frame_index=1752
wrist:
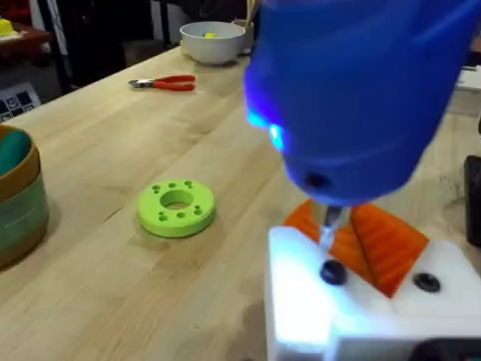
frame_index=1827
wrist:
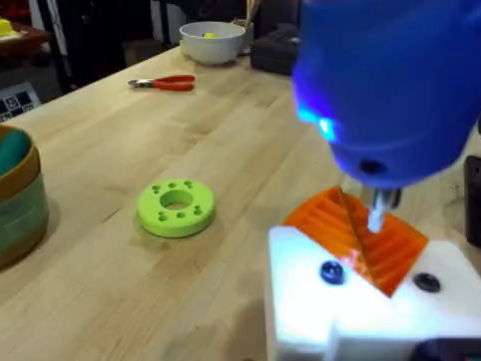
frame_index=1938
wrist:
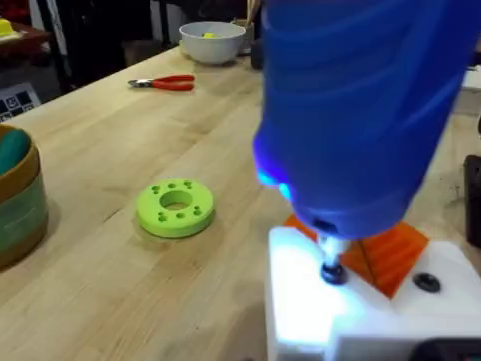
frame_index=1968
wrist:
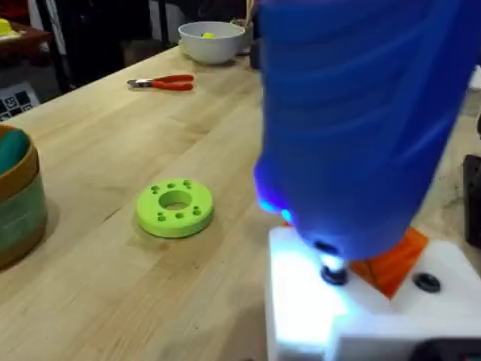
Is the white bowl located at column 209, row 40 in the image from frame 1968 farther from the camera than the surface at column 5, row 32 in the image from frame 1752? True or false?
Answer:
False
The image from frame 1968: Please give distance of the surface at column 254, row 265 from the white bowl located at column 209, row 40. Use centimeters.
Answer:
About 58.6 centimetres
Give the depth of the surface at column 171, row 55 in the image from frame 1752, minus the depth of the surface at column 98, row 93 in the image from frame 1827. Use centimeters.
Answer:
20.1 centimetres
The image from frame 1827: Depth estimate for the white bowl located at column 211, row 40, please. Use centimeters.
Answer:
About 79.9 centimetres
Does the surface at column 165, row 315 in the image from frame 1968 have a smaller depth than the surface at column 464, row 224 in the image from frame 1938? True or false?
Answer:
True
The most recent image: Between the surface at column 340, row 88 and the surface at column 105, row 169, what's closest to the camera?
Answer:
The surface at column 340, row 88
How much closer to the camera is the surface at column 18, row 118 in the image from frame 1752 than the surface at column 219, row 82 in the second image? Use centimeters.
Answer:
15.4 centimetres
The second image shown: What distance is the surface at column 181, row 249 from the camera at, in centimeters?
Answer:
About 38.9 centimetres
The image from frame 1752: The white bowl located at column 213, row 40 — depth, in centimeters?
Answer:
About 80.0 centimetres
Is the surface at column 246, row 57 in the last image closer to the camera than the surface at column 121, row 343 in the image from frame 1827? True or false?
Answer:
False
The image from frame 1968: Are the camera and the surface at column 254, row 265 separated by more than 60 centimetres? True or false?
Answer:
False
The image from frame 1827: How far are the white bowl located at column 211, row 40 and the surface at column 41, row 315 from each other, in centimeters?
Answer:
About 64.6 centimetres
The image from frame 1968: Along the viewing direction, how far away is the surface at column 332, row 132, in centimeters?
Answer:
About 7.6 centimetres
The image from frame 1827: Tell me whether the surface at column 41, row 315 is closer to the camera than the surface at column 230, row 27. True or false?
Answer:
True
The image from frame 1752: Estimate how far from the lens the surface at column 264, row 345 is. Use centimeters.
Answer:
About 30.3 centimetres
